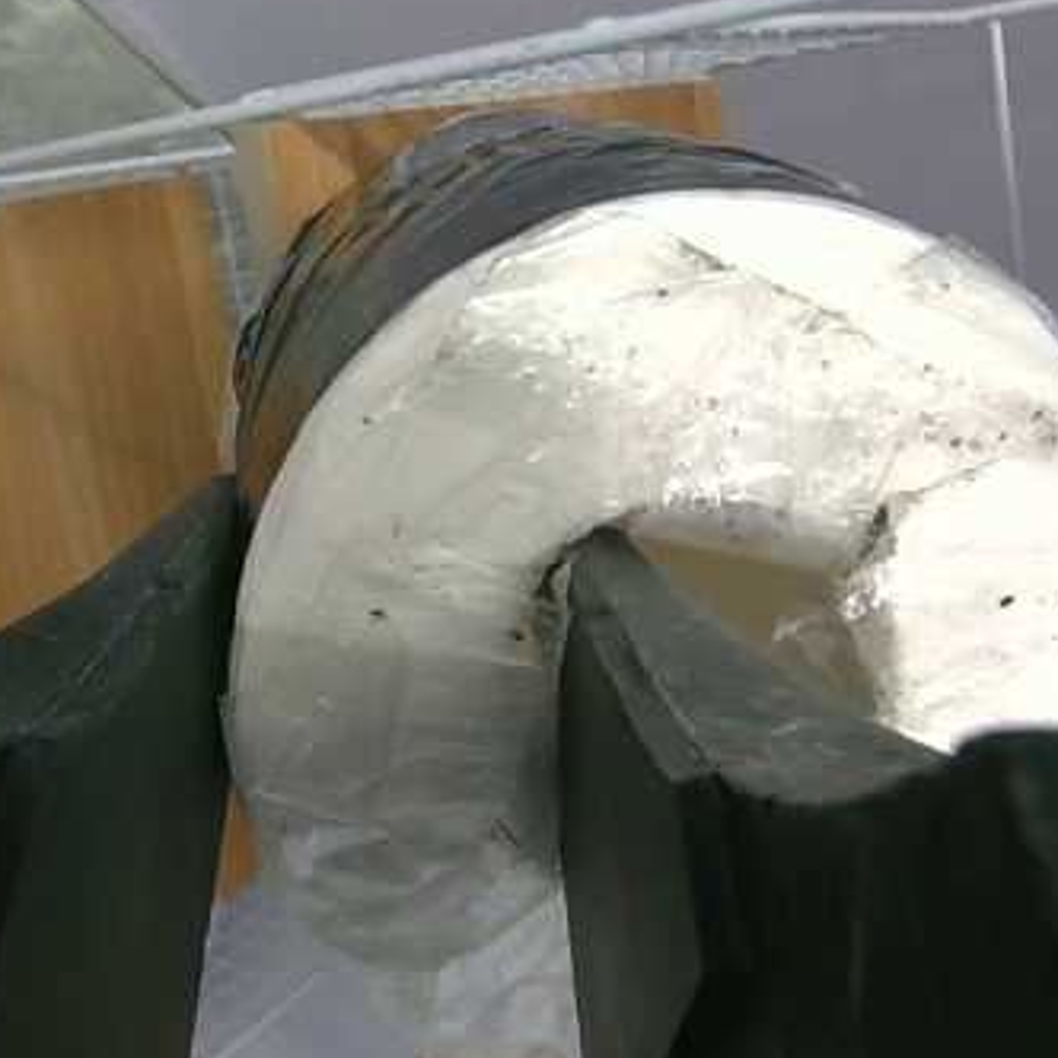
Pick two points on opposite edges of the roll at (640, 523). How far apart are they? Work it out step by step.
Actual span ≈ 9.1 cm
Edges: (237, 778), (1016, 286)
Apparent span = √((1016 − 237)² + (778 − 286)²) = 921 px
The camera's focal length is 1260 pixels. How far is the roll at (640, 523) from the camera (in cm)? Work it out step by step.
Depth = focal length × actual span / apparent span = 1260 × 9.1 / 921 = 12.4 cm
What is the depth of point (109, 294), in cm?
47.7
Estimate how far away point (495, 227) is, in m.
0.124
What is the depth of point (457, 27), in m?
0.459
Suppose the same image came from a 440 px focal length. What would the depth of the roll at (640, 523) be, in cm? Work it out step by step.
Depth = focal length × actual span / apparent span = 440 × 9.1 / 921 = 4.3 cm
